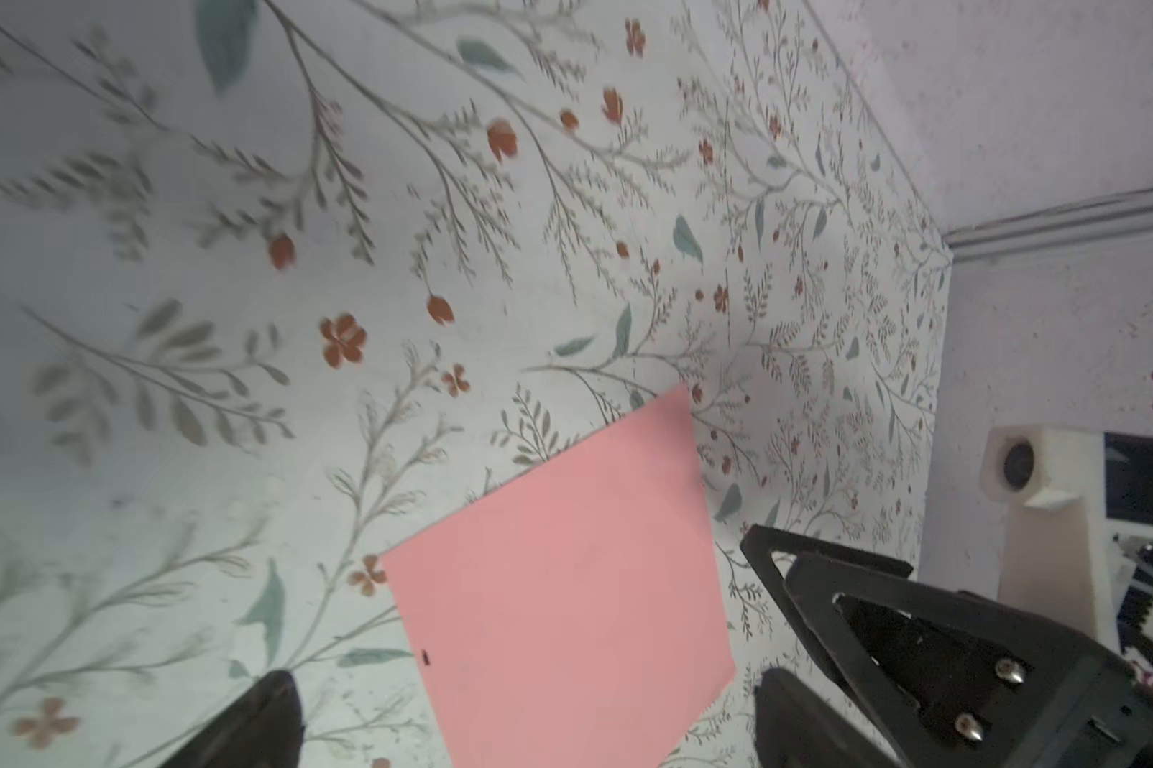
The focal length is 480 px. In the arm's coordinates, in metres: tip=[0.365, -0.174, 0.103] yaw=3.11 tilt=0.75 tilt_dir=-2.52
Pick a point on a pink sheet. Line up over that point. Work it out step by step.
Pink sheet: at (570, 614)
Going straight down, the gripper lands at: (360, 563)
Offset right in the image ≈ 0.101 m
Offset up in the image ≈ -0.045 m
Image right, in the arm's axes = (cos(yaw), sin(yaw)) = (cos(3.11), sin(3.11)) = (-1.000, 0.032)
Image up, in the arm's axes = (-sin(yaw), cos(yaw)) = (-0.032, -1.000)
Move = offset right · image right + offset up · image up = 0.101 · (-1.000, 0.032) + (-0.045) · (-0.032, -1.000) = (-0.100, 0.048) m
Goal = tip + move = (0.365, -0.174) + (-0.100, 0.048) = (0.265, -0.126) m
Length of the move = √((-0.100)² + 0.048²) = 0.111 m
Lined up before the move (within 0.02 m)? 0.111 ≥ 0.02, so no
